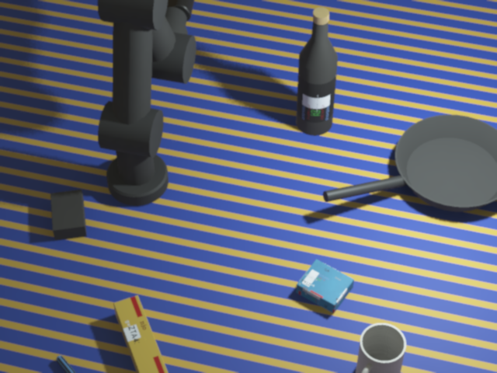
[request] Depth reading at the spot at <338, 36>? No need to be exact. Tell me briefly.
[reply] About 8 feet.
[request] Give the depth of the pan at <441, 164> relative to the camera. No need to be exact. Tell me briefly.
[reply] It's roughly 7 feet from the lens.
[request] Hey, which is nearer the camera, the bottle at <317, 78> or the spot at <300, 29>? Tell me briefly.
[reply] The bottle at <317, 78>, it seems.
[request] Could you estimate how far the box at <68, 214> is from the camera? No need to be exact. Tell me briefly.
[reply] The camera is 7 feet from the box at <68, 214>.
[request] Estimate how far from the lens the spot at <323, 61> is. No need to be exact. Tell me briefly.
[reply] I'd say 7 feet.
